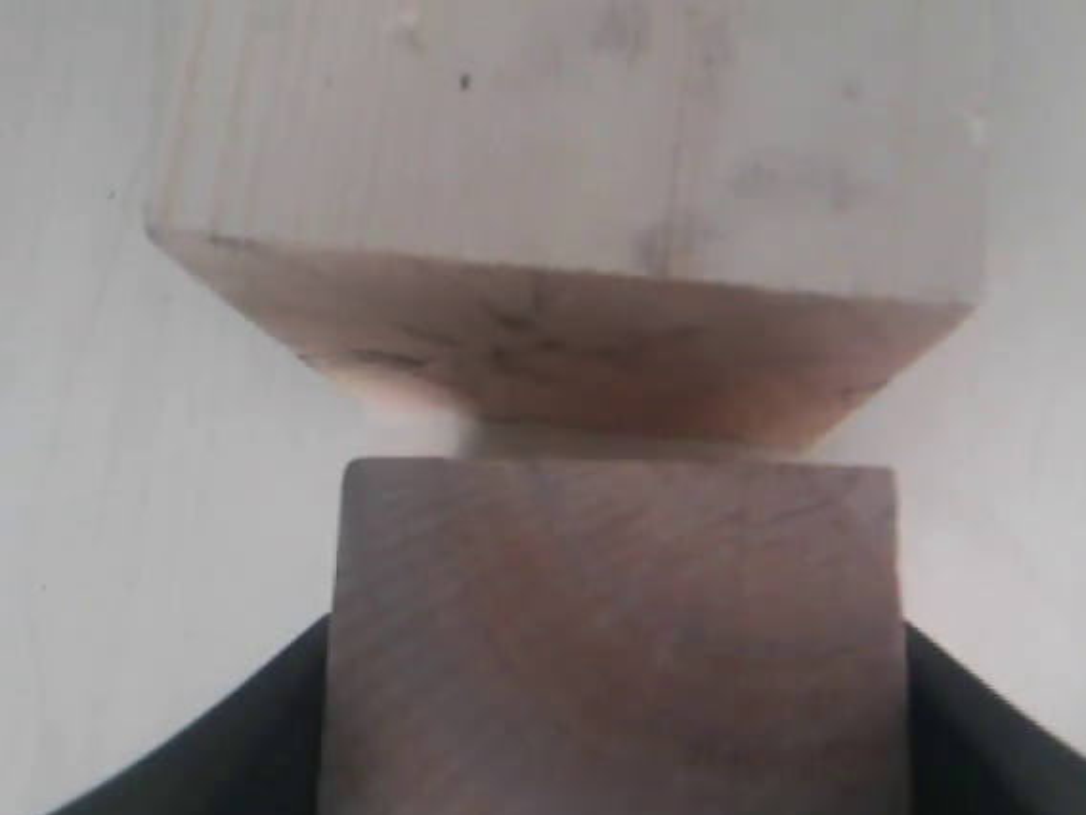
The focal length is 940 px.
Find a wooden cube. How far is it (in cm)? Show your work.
Pixel: (685, 219)
Opposite edges: (150, 222), (981, 222)
Span in pixels = 981 - 150 = 831 px
True span ≈ 7.3 cm
Distance from the camera = focal length · true span / span in pixels = 940 · 7.3 / 831 = 8.3 cm
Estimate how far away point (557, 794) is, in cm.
9.0
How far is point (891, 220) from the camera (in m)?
0.083
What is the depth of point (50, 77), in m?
0.178
